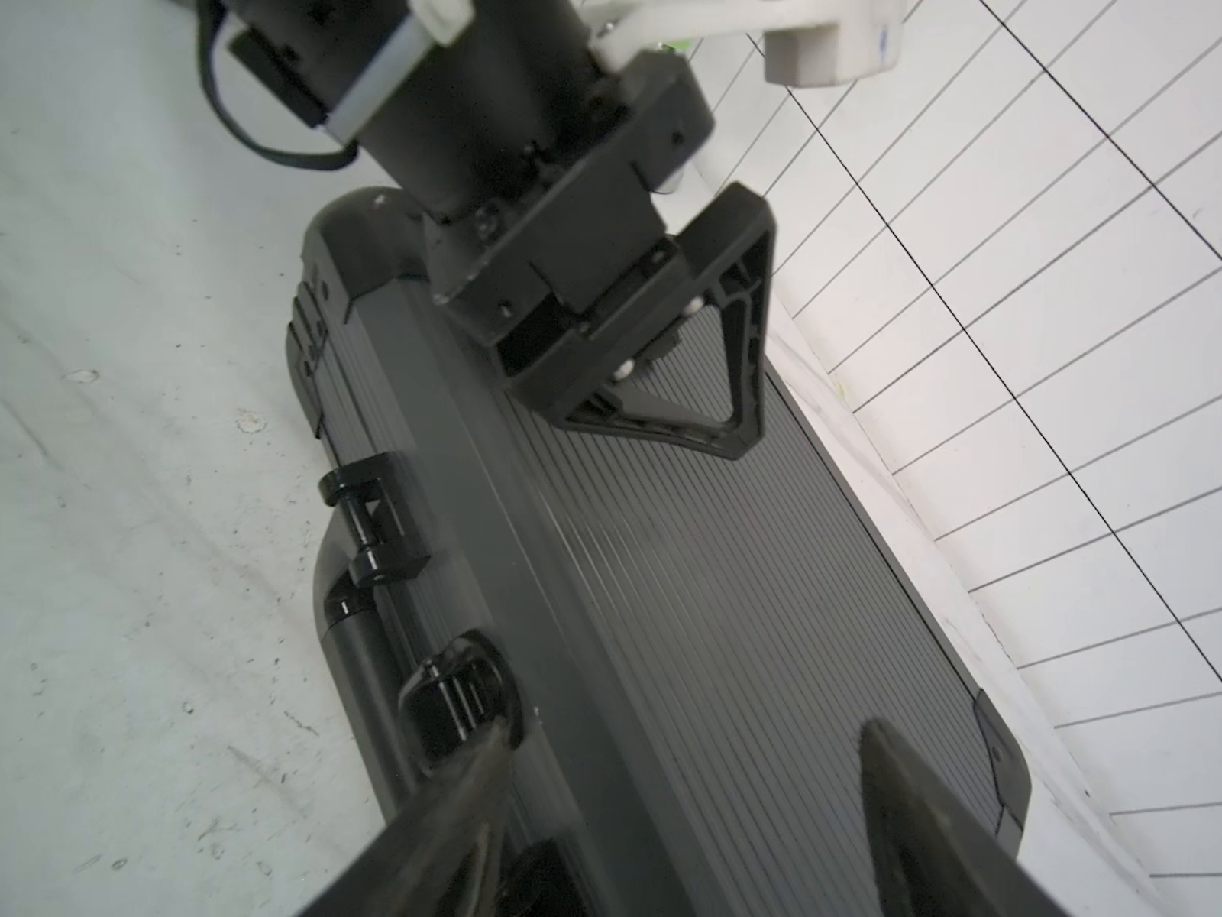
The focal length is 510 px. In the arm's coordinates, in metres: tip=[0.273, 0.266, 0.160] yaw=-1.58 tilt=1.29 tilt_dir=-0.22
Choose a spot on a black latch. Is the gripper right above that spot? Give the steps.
Black latch: at (357, 488)
Where the gripper would land: (554, 807)
Offset right in the picture ~ -0.073 m
Offset up in the picture ~ 0.074 m
Picture right, in the arm's axes = (cos(yaw), sin(yaw)) = (cos(-1.58), sin(-1.58)) = (-0.009, -1.000)
Picture up, in the arm's axes = (-sin(yaw), cos(yaw)) = (1.000, -0.009)
Move = offset right * picture right + offset up * picture up = -0.073 * (-0.009, -1.000) + 0.074 * (1.000, -0.009) = (0.075, 0.072) m
Target = tip + move = (0.273, 0.266) + (0.075, 0.072) = (0.348, 0.338) m
Length of the move = sqrt(0.075**2 + 0.072**2) = 0.104 m
Lined up (within 0.02 m)? 0.104 >= 0.02, so no
